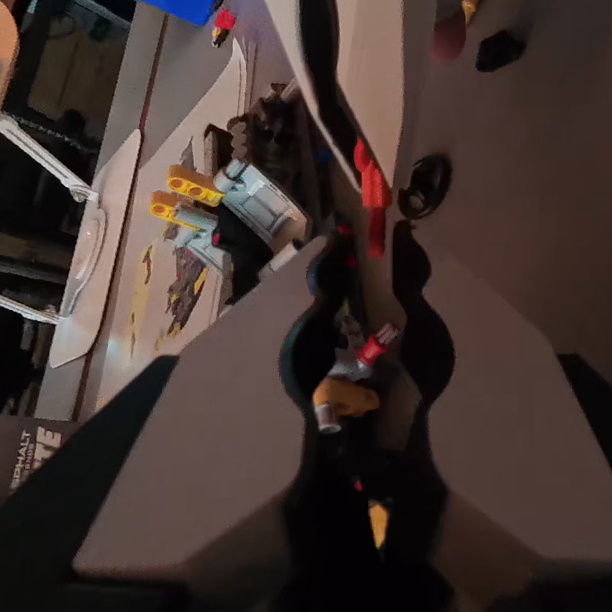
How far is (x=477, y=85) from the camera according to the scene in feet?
0.613

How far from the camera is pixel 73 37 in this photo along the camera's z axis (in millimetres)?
4021

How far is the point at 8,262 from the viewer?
1.597m

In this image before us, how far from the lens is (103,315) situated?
1.670 ft

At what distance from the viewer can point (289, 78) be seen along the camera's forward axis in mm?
319

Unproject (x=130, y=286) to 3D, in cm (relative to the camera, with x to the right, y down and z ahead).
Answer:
(-13.2, -1.5, 45.8)

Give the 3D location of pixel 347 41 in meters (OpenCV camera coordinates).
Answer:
(0.010, -0.057, 0.121)

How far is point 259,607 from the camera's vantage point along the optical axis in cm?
7.7

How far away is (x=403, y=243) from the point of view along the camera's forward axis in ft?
0.415

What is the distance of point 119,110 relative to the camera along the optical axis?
0.688 m

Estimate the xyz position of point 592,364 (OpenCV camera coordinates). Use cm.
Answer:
(7.0, 1.4, 12.9)

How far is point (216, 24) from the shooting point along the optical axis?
44.0cm
